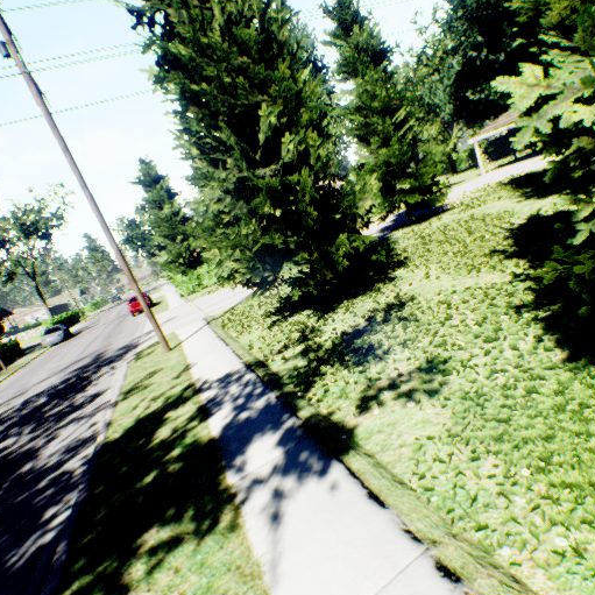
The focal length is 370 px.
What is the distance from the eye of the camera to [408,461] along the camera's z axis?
12.3 feet

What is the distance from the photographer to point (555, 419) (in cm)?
341

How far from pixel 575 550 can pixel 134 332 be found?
76.6 ft

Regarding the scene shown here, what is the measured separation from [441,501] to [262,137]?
29.0 ft

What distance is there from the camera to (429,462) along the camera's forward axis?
3628 millimetres

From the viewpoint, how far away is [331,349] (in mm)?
7609

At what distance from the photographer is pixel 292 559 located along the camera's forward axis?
3109mm

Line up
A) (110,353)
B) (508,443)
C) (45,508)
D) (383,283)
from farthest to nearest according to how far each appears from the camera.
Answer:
1. (110,353)
2. (383,283)
3. (45,508)
4. (508,443)

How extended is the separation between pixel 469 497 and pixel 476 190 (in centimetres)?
2617

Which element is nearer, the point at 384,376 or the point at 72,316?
the point at 384,376

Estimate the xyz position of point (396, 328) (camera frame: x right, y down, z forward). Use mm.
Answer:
(1993, 628, 7293)

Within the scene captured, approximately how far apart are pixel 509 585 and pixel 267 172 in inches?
362

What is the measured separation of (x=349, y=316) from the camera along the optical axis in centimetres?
930

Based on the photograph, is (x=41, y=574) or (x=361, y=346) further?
(x=361, y=346)

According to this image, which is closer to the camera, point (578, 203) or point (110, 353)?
point (578, 203)

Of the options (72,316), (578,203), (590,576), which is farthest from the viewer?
(72,316)

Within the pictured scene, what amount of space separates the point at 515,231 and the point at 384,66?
43.2 feet

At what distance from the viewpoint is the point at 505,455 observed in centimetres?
331

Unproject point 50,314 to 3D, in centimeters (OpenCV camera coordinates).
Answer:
(-3922, 285, 6227)

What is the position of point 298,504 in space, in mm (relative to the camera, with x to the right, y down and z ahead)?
(24, 2072, 3686)

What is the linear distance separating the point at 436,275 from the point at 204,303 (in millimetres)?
16775

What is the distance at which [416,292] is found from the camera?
8.89 metres

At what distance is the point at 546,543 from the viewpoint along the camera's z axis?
2476 millimetres
